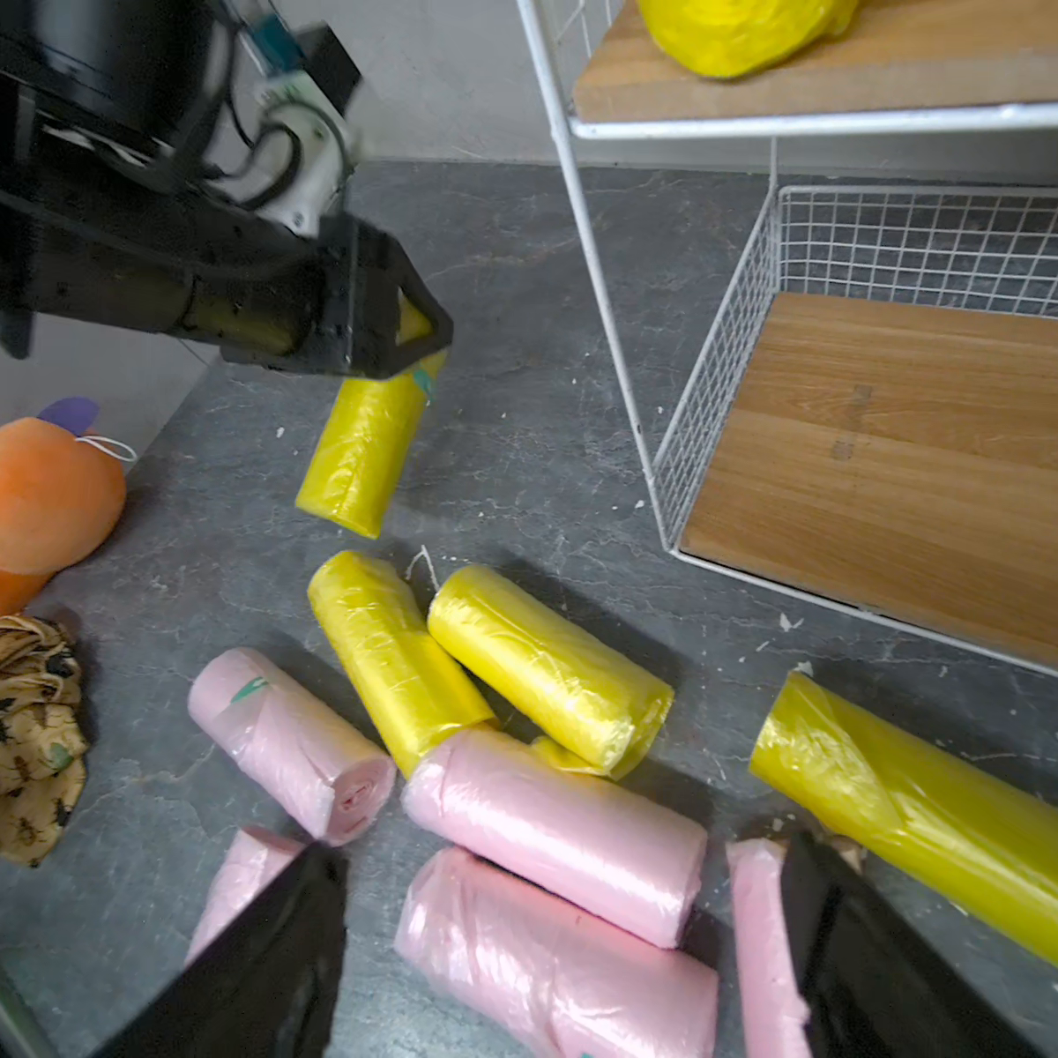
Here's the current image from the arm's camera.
**Question:** Copying the photo's arrangement of the yellow roll at 991,846 and the pink roll at 609,850 onto a shelf, which side would the pink roll at 609,850 occupy, left or right?
**Answer:** Left.

**Question:** If the yellow roll at 991,846 is towed to the right on screen, is it being pulled toward the pink roll at 609,850?
**Answer:** No.

